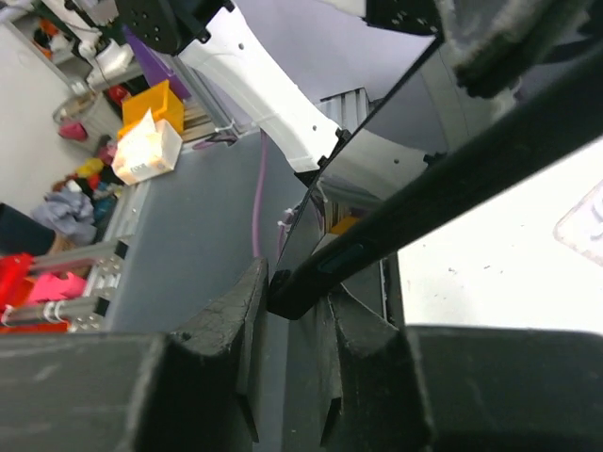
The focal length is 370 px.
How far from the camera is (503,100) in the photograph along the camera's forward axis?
0.07 m

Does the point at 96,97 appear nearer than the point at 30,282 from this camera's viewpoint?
No

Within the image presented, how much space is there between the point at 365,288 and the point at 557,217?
25.5cm

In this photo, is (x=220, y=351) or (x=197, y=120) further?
(x=197, y=120)

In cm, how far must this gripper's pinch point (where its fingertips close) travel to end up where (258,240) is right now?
48.2

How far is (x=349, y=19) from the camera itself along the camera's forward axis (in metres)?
0.62

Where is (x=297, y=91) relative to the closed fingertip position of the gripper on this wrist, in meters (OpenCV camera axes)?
(0.000, -0.172, 0.277)

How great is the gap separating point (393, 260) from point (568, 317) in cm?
20.6

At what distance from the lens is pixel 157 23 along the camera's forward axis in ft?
1.10

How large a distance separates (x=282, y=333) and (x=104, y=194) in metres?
2.21

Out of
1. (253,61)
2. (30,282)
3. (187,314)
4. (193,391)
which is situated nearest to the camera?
(193,391)

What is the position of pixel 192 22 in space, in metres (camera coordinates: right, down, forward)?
(-0.099, -0.187, 0.339)

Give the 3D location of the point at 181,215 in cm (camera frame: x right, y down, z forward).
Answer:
(-23.6, -1.9, 74.2)

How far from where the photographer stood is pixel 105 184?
234.8 centimetres

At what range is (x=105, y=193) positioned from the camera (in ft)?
7.63

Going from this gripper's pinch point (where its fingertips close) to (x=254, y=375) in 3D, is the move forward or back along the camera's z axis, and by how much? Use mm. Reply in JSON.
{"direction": "back", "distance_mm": 37}

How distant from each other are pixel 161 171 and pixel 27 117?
6.668ft

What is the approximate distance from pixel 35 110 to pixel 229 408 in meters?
2.86

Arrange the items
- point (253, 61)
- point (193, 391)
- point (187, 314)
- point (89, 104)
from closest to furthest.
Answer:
point (193, 391), point (253, 61), point (187, 314), point (89, 104)

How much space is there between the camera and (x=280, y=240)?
1.984 feet

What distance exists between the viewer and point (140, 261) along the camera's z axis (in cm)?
71.8

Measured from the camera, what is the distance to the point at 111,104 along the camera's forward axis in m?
2.40

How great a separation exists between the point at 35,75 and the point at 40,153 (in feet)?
1.66

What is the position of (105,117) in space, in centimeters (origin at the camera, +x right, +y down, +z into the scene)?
(-125.2, -69.6, 238.1)

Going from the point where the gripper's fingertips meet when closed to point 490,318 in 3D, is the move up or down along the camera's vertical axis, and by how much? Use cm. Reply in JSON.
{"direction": "down", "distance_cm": 9.0}

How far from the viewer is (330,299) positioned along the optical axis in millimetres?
103

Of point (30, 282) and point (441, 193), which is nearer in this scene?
point (441, 193)
